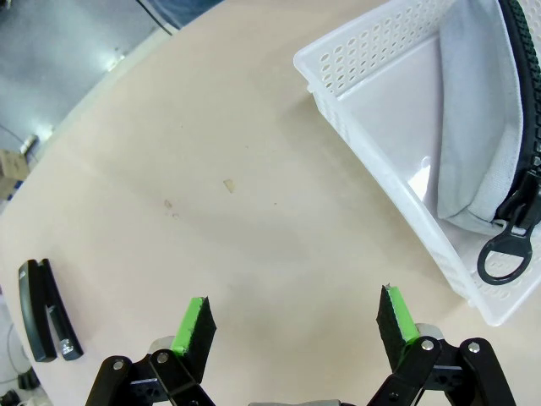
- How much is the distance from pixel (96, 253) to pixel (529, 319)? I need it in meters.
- about 0.433m
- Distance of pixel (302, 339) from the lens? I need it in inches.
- about 9.4in
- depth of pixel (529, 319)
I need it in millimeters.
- about 203mm
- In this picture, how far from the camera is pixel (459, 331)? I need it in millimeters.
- about 216mm
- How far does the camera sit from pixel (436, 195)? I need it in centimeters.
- about 23.2cm
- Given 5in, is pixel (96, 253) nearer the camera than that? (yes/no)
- no
